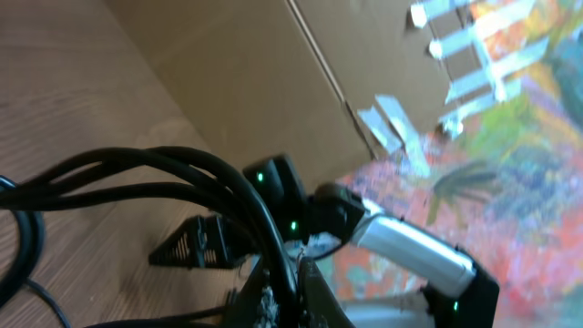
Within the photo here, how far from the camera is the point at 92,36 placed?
0.66 meters

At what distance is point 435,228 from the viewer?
1067 mm

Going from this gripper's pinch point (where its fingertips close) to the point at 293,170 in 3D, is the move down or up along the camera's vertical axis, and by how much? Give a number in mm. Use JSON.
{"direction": "up", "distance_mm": 24}

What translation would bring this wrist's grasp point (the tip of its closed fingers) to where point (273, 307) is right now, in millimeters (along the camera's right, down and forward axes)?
(-4, 4, -18)

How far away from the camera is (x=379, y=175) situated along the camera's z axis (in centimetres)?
99.0

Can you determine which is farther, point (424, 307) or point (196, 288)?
point (196, 288)

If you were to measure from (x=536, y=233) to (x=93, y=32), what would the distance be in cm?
152.7

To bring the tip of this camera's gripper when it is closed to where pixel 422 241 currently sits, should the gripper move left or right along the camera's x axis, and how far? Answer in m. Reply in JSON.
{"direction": "right", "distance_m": 0.186}

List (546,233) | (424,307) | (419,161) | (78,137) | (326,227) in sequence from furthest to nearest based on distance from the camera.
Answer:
1. (546,233)
2. (419,161)
3. (78,137)
4. (424,307)
5. (326,227)

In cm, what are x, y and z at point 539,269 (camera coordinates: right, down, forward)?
(96.0, 40.7, 113.7)

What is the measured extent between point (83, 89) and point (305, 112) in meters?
0.56

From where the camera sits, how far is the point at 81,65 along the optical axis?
57.4cm

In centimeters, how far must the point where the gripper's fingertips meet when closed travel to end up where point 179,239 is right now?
34.0

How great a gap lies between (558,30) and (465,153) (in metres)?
0.42

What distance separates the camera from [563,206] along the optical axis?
3.428 feet

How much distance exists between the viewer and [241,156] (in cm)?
94.9

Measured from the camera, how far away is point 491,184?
3.319 ft

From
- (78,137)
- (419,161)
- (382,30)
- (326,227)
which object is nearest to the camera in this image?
(326,227)

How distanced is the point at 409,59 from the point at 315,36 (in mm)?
283

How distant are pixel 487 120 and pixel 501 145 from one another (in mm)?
104

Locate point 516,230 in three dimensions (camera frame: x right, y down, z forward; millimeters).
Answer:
(821, 241, 1076)

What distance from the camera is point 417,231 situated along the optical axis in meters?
0.43

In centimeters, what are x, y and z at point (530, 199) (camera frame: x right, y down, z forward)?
(84.2, 12.6, 103.5)

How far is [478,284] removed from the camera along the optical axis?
0.41 metres

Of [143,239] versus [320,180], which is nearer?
[143,239]

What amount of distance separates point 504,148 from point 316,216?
880 mm
